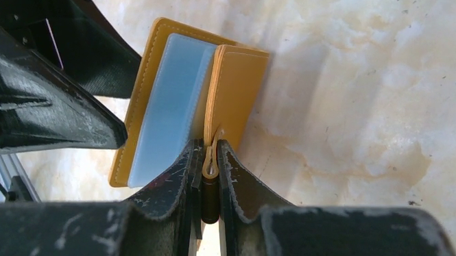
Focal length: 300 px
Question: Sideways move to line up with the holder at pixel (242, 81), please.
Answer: Right 1.8 cm

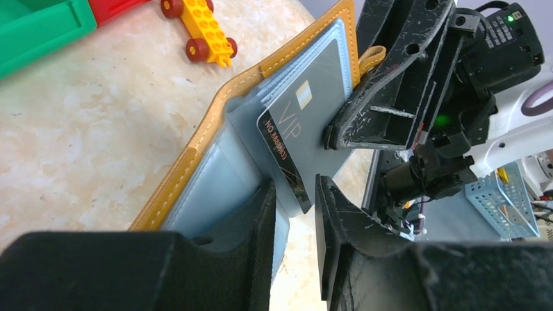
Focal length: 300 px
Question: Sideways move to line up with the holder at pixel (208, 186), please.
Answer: Left 3.2 cm

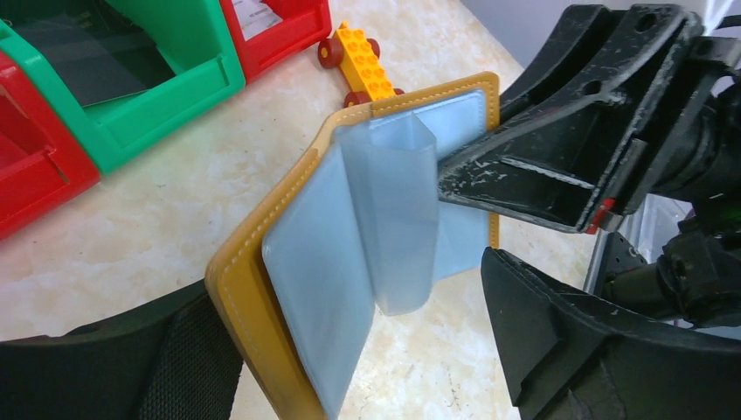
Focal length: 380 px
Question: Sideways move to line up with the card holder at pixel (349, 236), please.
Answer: Left 1.0 cm

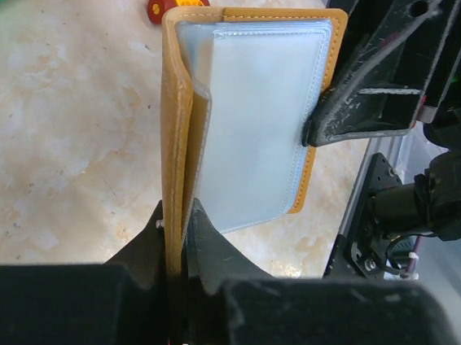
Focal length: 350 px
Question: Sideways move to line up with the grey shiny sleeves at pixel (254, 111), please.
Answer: Right 2.9 cm

